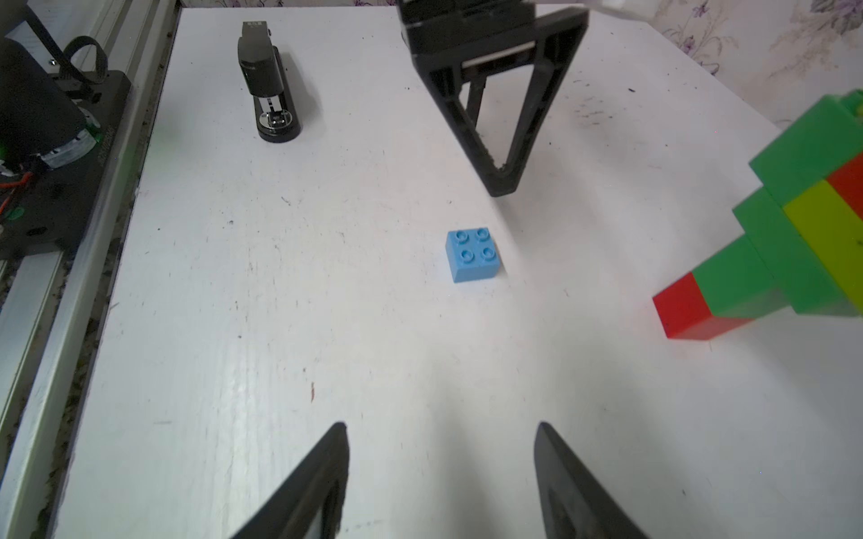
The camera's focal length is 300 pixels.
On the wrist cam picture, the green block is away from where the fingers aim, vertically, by 0.031 meters up.
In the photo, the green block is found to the right of the gripper.
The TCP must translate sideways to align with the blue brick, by 0.026 meters right.
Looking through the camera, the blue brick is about 0.220 meters away.
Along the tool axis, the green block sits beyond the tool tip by 0.079 meters.
